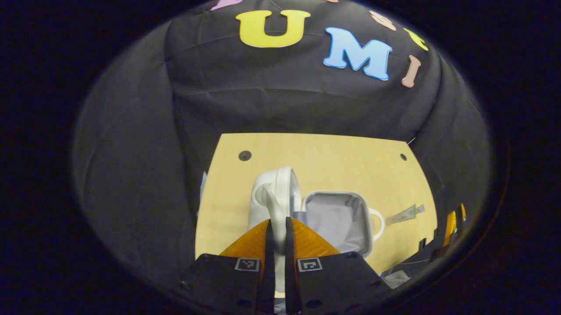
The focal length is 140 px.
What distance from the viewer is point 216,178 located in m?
0.55

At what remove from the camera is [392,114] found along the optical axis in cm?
69.6

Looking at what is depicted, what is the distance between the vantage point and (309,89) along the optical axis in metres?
0.67

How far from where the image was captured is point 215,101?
0.74 metres

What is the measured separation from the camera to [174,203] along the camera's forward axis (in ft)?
2.34

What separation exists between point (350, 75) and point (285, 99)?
419 millimetres

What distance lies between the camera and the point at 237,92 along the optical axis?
2.287ft

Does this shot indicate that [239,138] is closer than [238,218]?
No

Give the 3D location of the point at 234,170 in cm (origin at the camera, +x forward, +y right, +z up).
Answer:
(58.0, -20.2, -5.6)

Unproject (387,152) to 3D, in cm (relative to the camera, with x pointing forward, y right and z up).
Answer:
(66.7, 65.7, 4.3)

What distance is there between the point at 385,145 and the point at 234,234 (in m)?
0.98

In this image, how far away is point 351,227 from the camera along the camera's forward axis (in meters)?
0.40

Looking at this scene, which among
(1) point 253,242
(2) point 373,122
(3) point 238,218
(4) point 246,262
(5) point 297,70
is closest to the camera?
(4) point 246,262

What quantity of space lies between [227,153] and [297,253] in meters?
0.63

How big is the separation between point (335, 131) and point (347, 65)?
0.51 meters

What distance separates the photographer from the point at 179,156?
2.691 feet

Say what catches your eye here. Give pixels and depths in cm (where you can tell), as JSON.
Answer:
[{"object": "suitcase lid", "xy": [280, 183]}, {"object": "table", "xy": [342, 162], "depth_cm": 61.9}]

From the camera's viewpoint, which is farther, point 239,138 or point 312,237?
point 239,138
